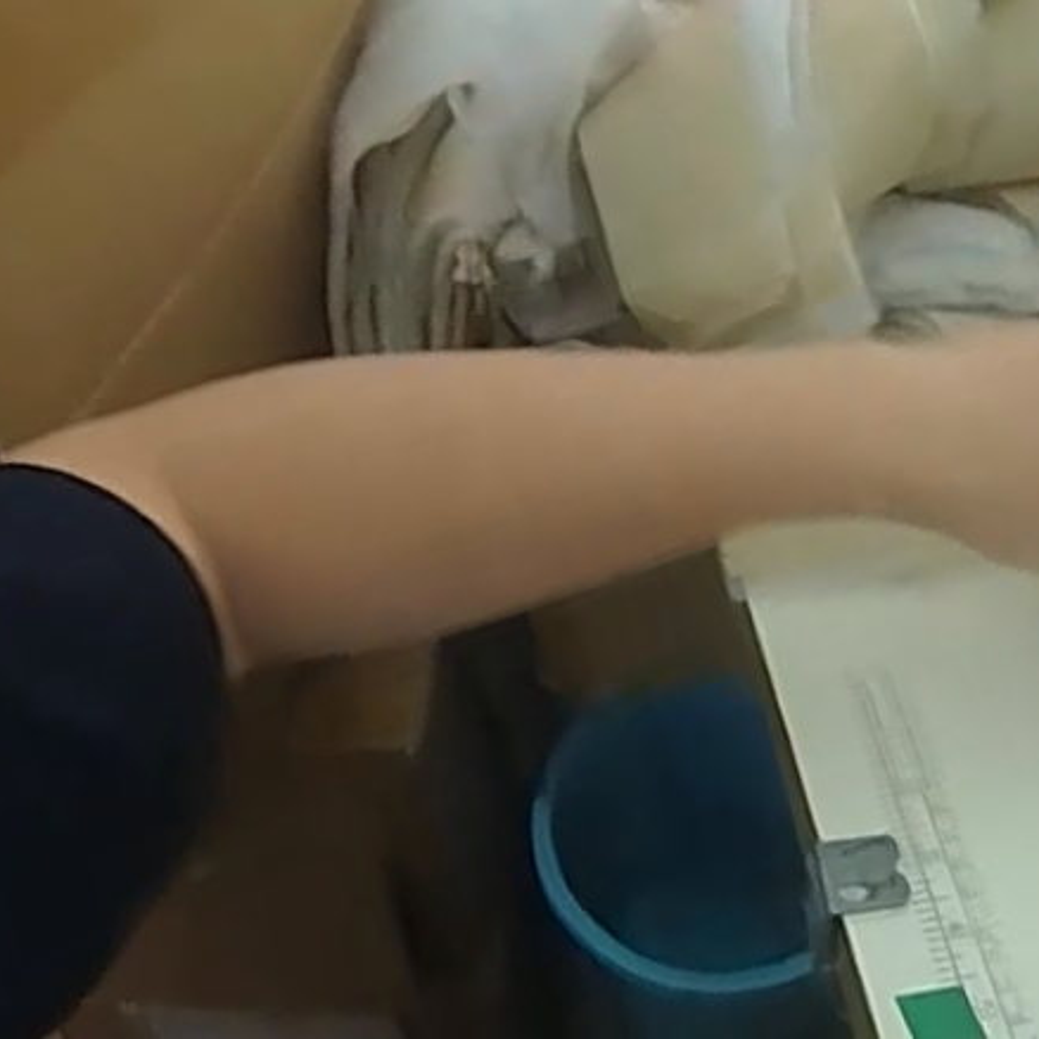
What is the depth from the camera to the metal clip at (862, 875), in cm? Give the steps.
Opposite edges: (818, 887), (905, 875)
Actual size across the line of sight ≈ 2.8 cm
Apparent size = √((905 − 818)² + (887 − 875)²) = 88 px
Focal length ≈ 1330 px
Distance = focal length × actual size / apparent size = 1330 × 2.8 / 88 = 42.3 cm
